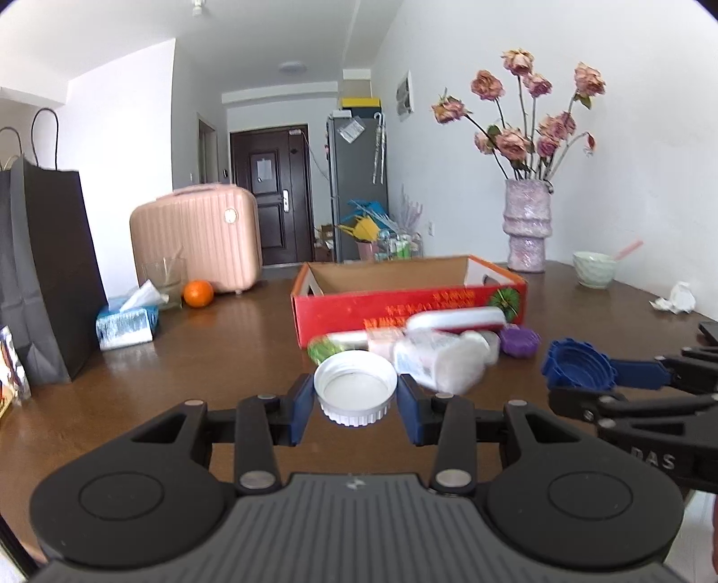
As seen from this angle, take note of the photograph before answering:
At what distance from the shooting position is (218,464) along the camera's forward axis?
0.22 meters

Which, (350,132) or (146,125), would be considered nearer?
(146,125)

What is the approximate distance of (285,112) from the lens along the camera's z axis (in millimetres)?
4245

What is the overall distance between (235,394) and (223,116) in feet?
16.00

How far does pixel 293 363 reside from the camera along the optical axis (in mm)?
391

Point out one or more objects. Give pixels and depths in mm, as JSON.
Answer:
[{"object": "white cap", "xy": [356, 388], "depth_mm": 146}, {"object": "brown table", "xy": [202, 358], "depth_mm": 406}]

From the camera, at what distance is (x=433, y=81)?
64.82 inches

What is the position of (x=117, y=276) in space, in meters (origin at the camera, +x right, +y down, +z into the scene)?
(-2.218, -0.214, 2.534)

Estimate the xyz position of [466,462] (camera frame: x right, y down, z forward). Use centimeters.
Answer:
(2.4, 3.6, 6.5)

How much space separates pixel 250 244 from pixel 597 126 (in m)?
0.92

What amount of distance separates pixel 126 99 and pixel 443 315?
3.32m

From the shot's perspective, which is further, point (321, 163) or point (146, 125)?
point (321, 163)

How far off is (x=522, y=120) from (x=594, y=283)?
699mm

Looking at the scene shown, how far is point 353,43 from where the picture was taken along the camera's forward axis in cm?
260.8

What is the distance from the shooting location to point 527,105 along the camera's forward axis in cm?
90.6

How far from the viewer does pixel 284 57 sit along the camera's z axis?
2946 millimetres

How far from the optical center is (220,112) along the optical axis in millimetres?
3846

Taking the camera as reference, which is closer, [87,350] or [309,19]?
[87,350]
